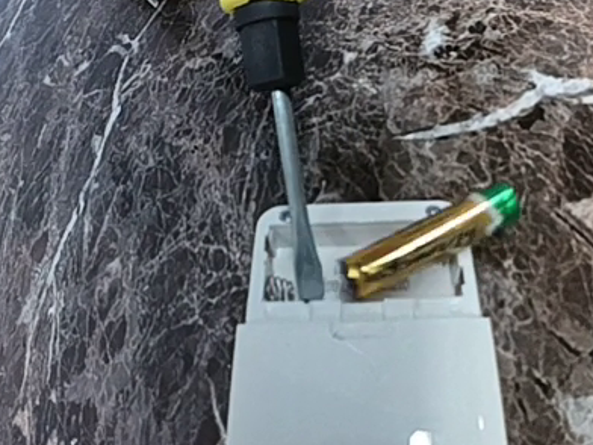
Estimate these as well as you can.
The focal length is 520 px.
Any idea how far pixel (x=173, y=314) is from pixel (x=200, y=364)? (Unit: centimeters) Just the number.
2.3
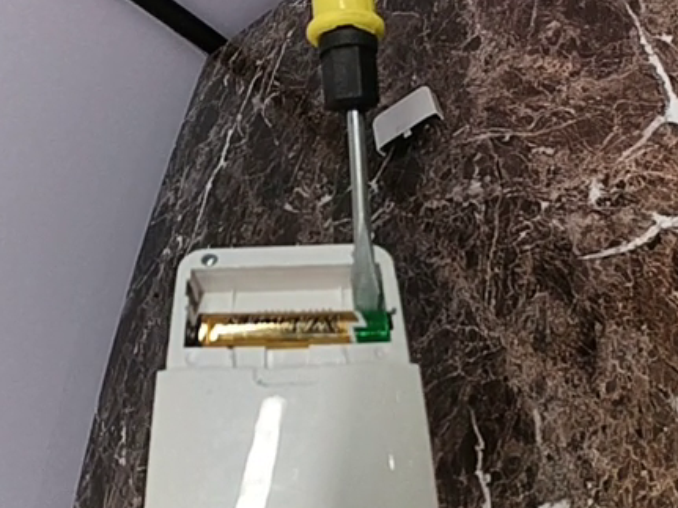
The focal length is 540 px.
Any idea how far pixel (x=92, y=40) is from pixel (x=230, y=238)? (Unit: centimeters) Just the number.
43.9
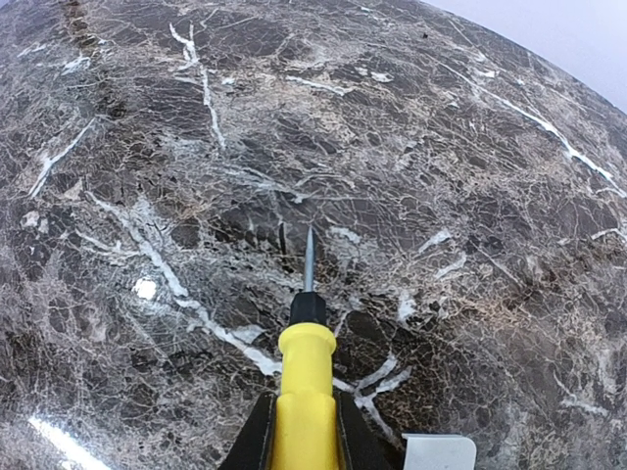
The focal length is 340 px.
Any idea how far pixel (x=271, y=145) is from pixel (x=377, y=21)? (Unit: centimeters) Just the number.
18.1
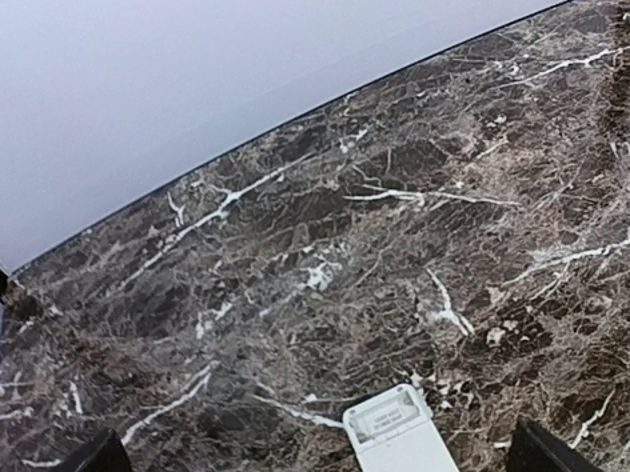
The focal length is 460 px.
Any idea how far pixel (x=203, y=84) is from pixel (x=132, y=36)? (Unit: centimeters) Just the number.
10.8
